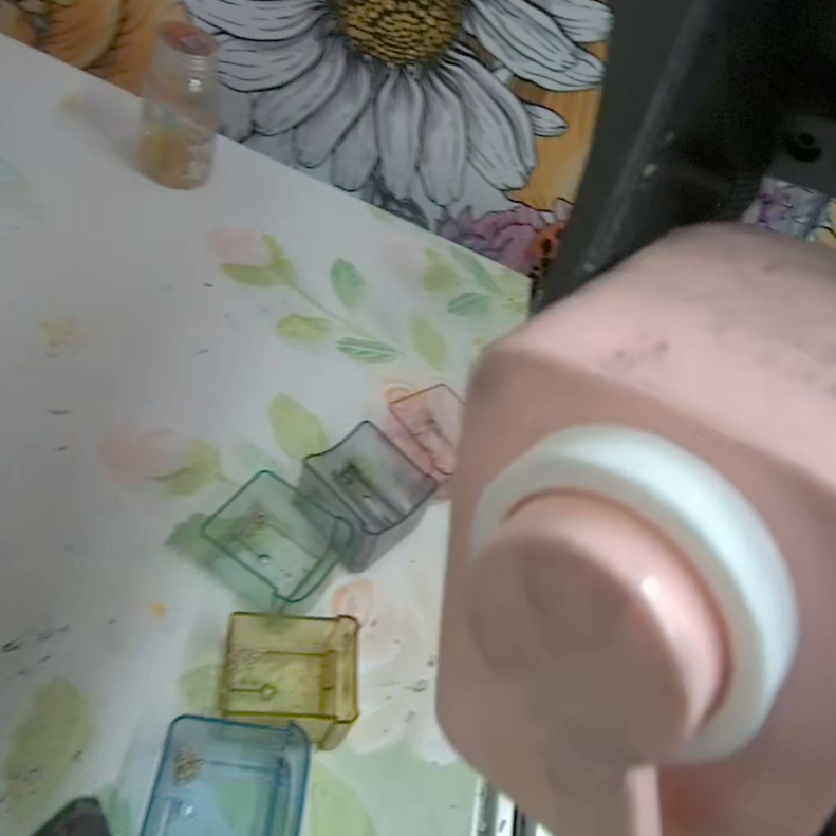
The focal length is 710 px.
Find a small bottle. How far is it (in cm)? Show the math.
Location: (178, 108)
Opposite edges: (143, 103), (219, 108)
Span in the image = √((219 − 143)² + (108 − 103)²) = 76 px
Actual span ≈ 5.0 cm
Distance = focal length × actual span / span in the image = 710 × 5.0 / 76 = 46.7 cm
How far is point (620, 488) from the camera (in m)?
0.067
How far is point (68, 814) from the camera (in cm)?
8.4
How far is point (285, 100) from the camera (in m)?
0.629
